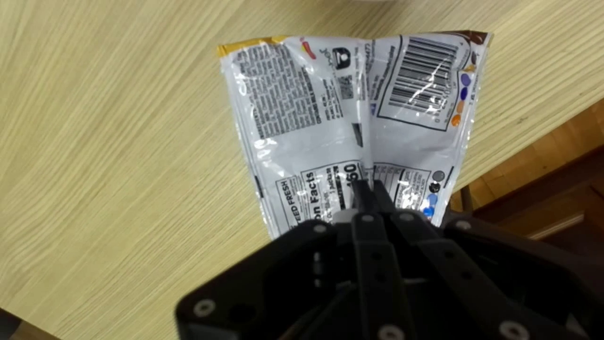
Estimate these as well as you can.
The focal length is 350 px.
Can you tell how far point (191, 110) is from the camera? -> Its depth is about 34.4 centimetres.
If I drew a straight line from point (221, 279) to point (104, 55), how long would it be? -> Just about 31.7 centimetres.
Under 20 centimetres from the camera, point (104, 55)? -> No.
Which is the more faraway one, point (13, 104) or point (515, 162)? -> Point (515, 162) lies farther out.
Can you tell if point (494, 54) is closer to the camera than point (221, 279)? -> No.
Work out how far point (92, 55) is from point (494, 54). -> The distance is about 36.2 centimetres.
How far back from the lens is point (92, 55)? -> Around 33.0 centimetres.
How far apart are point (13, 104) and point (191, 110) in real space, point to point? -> Approximately 19.7 centimetres.
